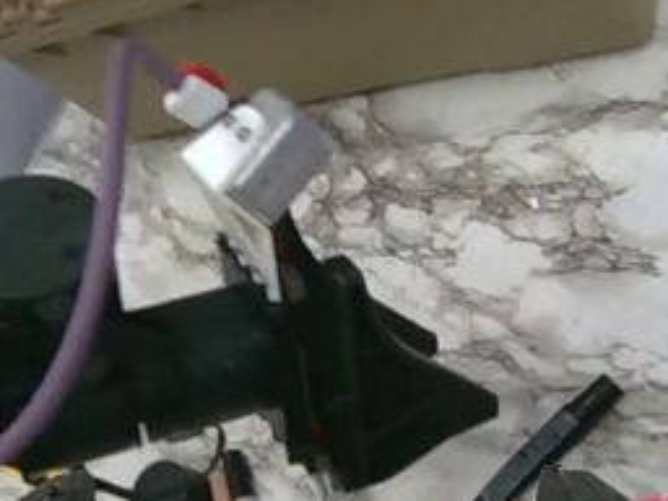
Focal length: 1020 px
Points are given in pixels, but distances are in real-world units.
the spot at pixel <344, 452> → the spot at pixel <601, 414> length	16.3 cm.
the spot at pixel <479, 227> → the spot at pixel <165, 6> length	22.0 cm.
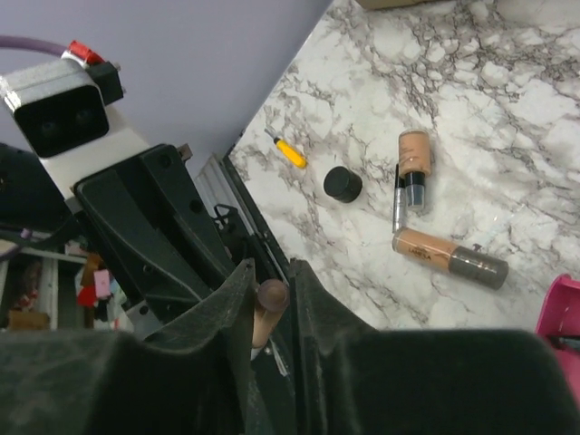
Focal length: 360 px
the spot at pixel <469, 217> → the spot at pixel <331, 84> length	34.0 cm.
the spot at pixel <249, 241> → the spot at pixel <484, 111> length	40.9 cm.
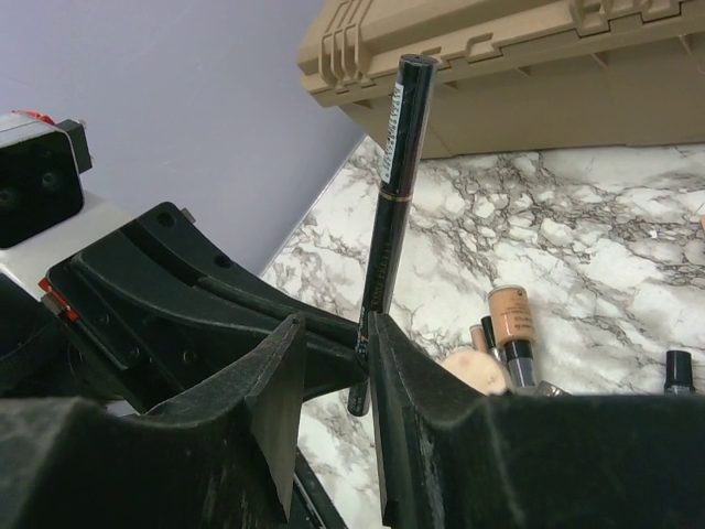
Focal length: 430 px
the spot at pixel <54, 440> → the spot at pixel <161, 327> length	16.3 cm.
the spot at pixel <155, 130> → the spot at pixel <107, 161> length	7.7 cm.
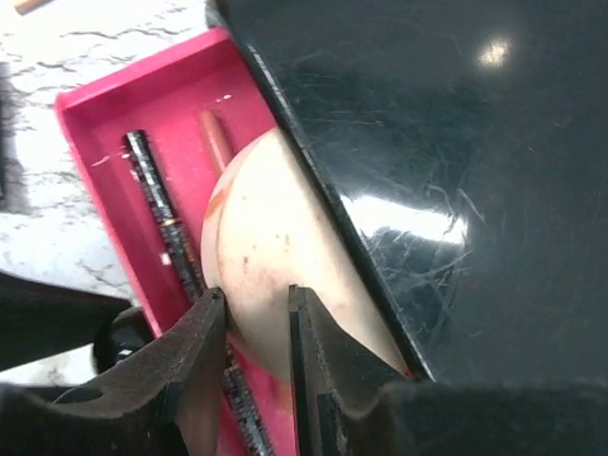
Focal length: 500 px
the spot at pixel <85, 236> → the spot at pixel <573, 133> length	27.5 cm.
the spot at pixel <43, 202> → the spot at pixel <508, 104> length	27.9 cm.
